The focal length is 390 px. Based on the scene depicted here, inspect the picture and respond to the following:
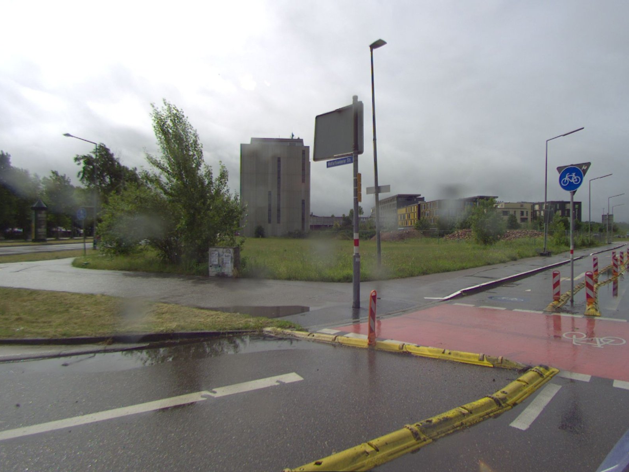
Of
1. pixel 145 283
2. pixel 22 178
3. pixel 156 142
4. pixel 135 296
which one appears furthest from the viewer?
pixel 22 178

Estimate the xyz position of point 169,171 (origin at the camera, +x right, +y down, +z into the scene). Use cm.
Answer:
(-562, -241, 1540)

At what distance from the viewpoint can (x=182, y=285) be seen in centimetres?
1185

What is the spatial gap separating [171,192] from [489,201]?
3420 cm

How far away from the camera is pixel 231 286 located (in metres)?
11.5

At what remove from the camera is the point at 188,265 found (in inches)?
591

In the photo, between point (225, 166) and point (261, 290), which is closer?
point (261, 290)

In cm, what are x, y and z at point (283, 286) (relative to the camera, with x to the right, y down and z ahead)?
(-88, 139, 1126)

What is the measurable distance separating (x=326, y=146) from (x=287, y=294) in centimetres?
371

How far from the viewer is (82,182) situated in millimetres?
40123

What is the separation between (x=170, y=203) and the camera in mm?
16190

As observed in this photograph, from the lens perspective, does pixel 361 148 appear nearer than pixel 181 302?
Yes

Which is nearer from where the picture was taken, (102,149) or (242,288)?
(242,288)

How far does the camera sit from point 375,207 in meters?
14.3

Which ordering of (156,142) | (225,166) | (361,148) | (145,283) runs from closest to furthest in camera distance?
1. (361,148)
2. (145,283)
3. (156,142)
4. (225,166)

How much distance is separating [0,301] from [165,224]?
29.4ft

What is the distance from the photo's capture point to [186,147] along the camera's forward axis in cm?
1530

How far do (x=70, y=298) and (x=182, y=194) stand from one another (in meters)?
5.59

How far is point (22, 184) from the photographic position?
60643 mm

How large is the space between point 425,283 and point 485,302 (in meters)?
2.83

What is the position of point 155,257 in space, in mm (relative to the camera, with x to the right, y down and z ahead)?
(-7155, 954, 18009)

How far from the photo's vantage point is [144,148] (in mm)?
14842

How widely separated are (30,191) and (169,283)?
2476 inches
